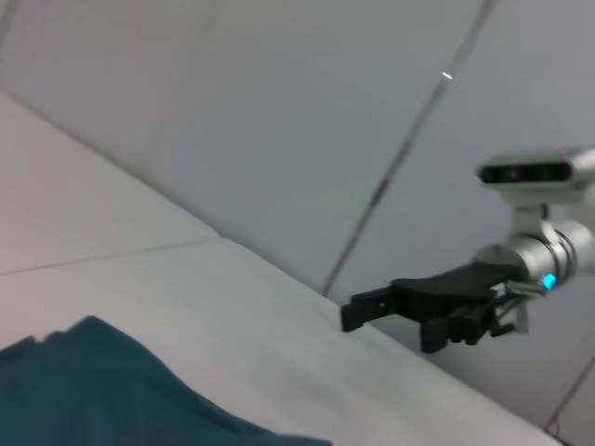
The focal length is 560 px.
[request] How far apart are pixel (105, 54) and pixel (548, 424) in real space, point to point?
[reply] 90.6cm
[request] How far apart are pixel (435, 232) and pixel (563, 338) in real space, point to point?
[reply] 21.7cm
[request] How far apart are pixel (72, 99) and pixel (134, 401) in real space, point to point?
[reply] 73.9cm
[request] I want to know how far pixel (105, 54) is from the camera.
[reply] 98.7cm
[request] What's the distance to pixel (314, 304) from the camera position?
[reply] 81.3cm
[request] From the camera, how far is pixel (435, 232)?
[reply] 81.5cm
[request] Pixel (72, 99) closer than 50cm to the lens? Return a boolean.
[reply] false
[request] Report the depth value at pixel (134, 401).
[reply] 43.6cm
